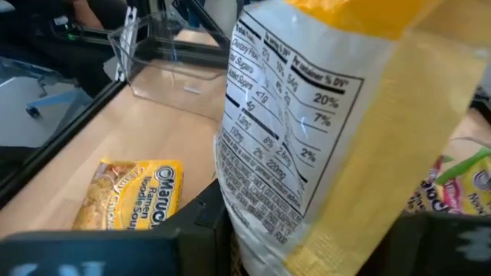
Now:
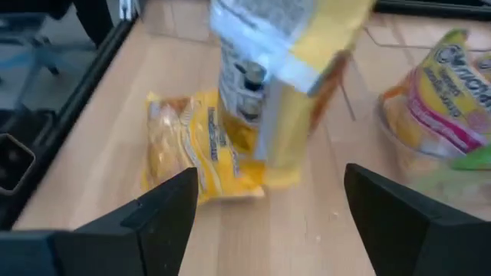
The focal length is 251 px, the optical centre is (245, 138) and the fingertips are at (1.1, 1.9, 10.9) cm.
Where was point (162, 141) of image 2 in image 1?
[92, 205]
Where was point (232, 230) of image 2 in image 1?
out of view
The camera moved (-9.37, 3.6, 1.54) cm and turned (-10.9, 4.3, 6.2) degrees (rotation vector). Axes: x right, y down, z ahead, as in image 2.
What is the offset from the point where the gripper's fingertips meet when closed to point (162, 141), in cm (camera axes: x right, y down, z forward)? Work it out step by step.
Same point in image 1: (92, 205)
Lens distortion: small
With the camera's turn undone = (92, 205) rotated by (10.9, -4.3, -6.2) degrees = (77, 175)
Disparity in x = 77 - 162 = -85 px
Pixels from centre = 77 - 245 = -168 px
Depth = (focal length · move right - pixels from centre · move ahead) / disparity = (251 · (-9.37) - (-168) · 1.54) / (-85) = (-2351.87 - (-258.72)) / (-85) = -2093.15 / (-85) = 24.6 cm
Right of the camera = (x - centre x) · depth / focal length = (162 - 245) · 24.6 / 251 = -8.1 cm
Down from the camera = (y - centre y) · depth / focal length = (141 - 138) · 24.6 / 251 = 0.3 cm
Offset = (right, down, depth) - fingertips = (-8.1, 0.3, 24.6) - (1.1, 1.9, 10.9) = (-9.2, -1.6, 13.7) cm
Would closing now pinch that exact spot? no
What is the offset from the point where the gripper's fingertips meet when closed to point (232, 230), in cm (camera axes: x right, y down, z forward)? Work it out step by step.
Same point in image 1: out of view, so can't triangulate
Estimated depth ≈ 22.9 cm
Right of the camera = (x - centre x) · depth / focal length = (232 - 245) · 22.9 / 251 = -1.2 cm
Down from the camera = (y - centre y) · depth / focal length = (230 - 138) · 22.9 / 251 = 8.4 cm
Offset = (right, down, depth) - fingertips = (-1.2, 8.4, 22.9) - (1.1, 1.9, 10.9) = (-2.3, 6.5, 12.0) cm
Would closing now pinch that exact spot? no
